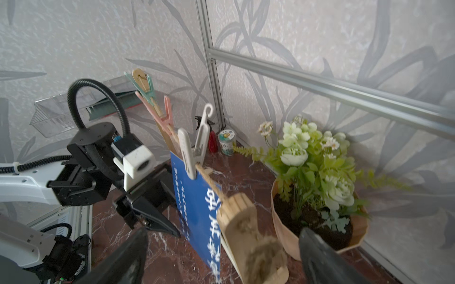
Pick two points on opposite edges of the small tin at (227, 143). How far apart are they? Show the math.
Physical size ≈ 12.1 cm
Opposite edges: (225, 129), (229, 155)
Size in the image = sqrt((229 - 225)^2 + (155 - 129)^2) = 26 px
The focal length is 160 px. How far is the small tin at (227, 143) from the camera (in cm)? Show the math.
Distance from the camera = focal length * physical size / size in the image = 160 * 12.1 / 26 = 74.5 cm
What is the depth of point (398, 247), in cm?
40.2
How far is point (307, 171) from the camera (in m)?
0.314
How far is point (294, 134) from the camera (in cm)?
33.4
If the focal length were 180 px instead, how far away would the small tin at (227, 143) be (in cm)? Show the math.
Distance from the camera = focal length * physical size / size in the image = 180 * 12.1 / 26 = 83.8 cm
